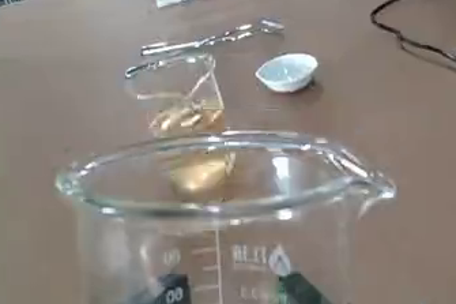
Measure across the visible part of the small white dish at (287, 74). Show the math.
Actual span ≈ 6.3 cm
Edges: (258, 77), (314, 71)
Apparent span = √((314 − 258)² + (77 − 71)²) = 56 px
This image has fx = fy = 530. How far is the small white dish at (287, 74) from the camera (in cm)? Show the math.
Distance from the camera = focal length × actual span / apparent span = 530 × 6.3 / 56 = 59.6 cm
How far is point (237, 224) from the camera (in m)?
0.10
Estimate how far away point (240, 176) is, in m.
0.15
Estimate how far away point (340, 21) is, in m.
0.75
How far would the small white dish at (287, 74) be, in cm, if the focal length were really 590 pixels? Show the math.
Distance from the camera = focal length × actual span / apparent span = 590 × 6.3 / 56 = 66.4 cm
